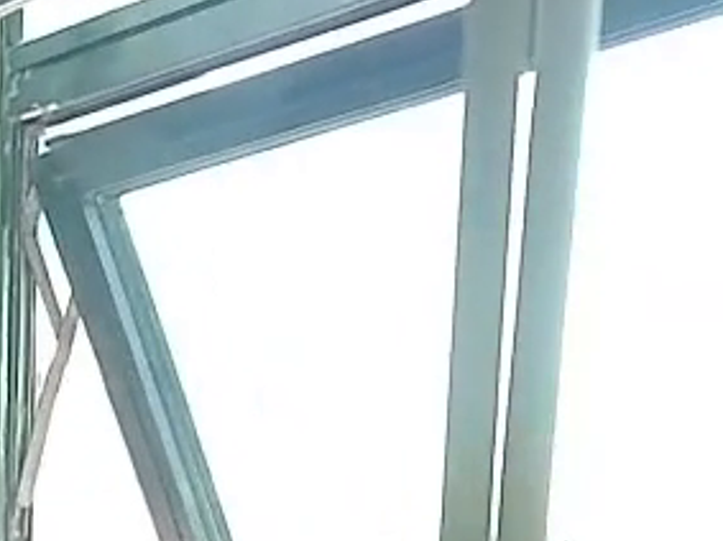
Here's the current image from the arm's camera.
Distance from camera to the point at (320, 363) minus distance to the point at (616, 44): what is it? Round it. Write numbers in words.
Thirteen centimetres
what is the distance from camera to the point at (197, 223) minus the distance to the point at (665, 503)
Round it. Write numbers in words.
Fourteen centimetres
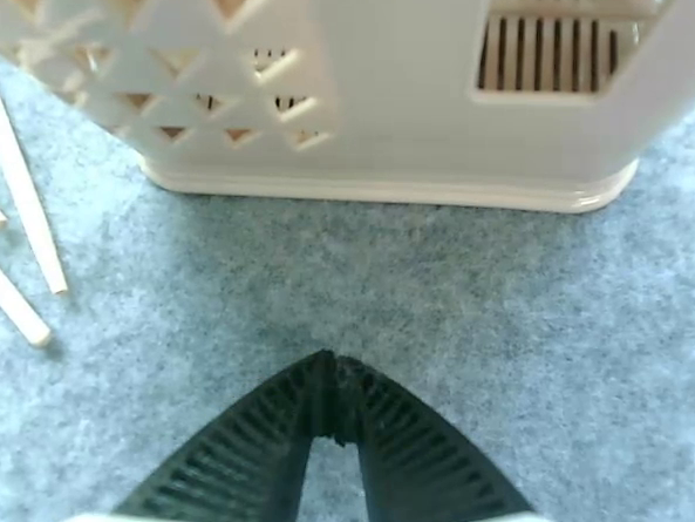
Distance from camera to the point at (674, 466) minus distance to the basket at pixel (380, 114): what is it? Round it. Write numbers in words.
Two centimetres
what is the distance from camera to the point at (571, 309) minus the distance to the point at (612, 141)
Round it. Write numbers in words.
Three centimetres
